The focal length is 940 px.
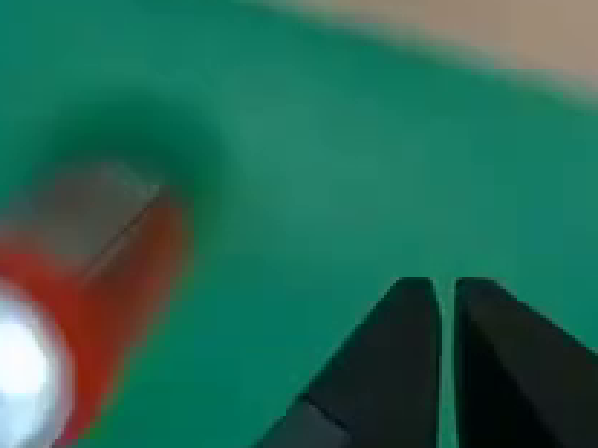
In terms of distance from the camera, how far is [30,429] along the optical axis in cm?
23.6

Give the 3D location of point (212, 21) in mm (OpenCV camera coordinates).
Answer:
(-30, -71, 330)

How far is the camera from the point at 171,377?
370 mm

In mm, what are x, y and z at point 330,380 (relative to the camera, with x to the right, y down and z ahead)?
(3, 13, 79)

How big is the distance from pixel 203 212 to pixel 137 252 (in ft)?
0.205

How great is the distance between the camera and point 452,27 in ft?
0.583

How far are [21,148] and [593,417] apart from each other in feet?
1.007

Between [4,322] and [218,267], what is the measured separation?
0.132 metres

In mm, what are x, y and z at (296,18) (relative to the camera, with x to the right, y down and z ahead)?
(0, -72, 327)

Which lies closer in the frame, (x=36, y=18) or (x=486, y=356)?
(x=486, y=356)

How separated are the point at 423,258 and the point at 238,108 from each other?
8.7cm

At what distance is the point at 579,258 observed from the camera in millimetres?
340

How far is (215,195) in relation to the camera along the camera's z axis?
34.8cm

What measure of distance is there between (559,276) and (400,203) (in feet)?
0.212

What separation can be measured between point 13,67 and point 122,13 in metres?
0.045

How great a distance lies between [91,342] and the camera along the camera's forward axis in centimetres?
23.7

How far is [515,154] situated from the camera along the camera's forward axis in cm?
33.2

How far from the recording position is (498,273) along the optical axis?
34.5cm

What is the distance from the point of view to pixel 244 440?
375 millimetres
